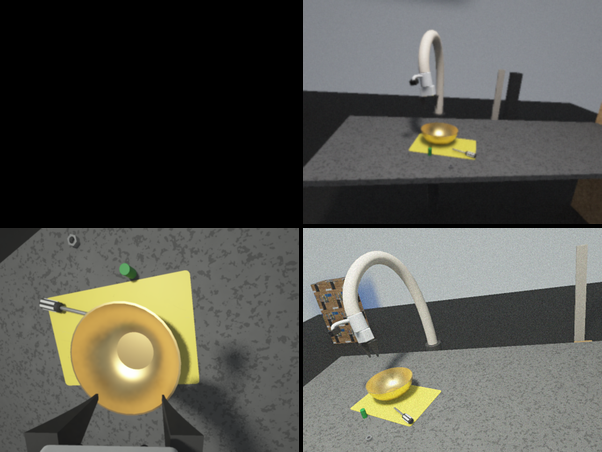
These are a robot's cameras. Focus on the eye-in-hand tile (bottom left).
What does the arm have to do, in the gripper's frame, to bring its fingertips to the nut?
Left: 139 millimetres, up: 216 millimetres and forward: 208 millimetres.
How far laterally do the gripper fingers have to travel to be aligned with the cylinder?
Left: 19 millimetres.
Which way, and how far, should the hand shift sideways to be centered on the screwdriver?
Left: 174 millimetres.
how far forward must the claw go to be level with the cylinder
146 millimetres.
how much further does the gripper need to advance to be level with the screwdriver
197 millimetres.
